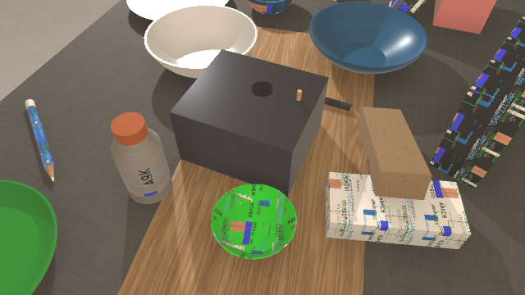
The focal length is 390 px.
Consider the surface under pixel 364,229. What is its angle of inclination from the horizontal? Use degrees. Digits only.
90
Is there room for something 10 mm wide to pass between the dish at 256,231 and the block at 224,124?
no
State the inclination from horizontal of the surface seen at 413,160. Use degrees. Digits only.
17
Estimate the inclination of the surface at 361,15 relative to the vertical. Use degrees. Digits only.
42
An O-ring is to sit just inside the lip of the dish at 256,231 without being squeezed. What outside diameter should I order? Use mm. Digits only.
81
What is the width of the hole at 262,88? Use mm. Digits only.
25
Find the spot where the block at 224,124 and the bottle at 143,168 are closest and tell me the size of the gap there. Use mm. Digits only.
23
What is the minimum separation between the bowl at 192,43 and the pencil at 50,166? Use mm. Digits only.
159
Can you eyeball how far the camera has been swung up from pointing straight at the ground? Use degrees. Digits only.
41
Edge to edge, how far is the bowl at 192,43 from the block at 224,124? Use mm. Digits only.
7
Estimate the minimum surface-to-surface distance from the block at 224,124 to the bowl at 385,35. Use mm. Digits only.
75
